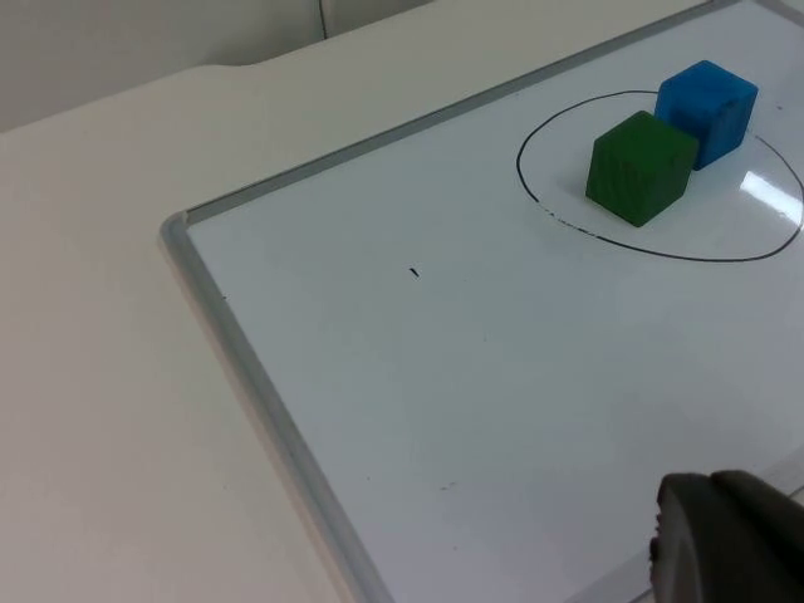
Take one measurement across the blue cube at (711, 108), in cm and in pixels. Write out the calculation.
True size ≈ 7.1 cm
Opposite edges: (684, 70), (738, 146)
Size in the image = √((738 - 684)² + (146 - 70)²) = 93 px
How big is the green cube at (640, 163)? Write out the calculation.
True size ≈ 6.7 cm
Opposite edges: (615, 212), (663, 122)
Size in the image = √((663 - 615)² + (212 - 122)²) = 102 px
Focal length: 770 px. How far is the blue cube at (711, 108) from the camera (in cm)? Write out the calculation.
Depth = focal length · true size / size in the image = 770 · 7.1 / 93 = 58.8 cm
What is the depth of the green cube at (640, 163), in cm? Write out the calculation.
Depth = focal length · true size / size in the image = 770 · 6.7 / 102 = 50.6 cm
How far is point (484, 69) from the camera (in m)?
0.689
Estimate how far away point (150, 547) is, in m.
0.409
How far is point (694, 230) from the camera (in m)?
0.537
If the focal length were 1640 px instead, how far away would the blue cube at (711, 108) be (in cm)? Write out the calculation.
Depth = focal length · true size / size in the image = 1640 · 7.1 / 93 = 125.2 cm
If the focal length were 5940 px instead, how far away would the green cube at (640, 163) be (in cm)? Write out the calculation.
Depth = focal length · true size / size in the image = 5940 · 6.7 / 102 = 390.2 cm
